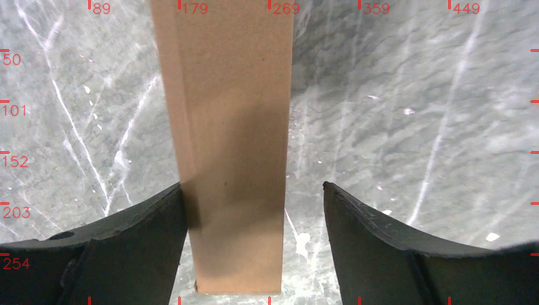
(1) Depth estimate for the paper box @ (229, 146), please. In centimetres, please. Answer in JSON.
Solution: {"estimate_cm": 11.6}
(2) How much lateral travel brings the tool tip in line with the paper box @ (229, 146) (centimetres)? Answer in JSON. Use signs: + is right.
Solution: {"right_cm": -1.0}
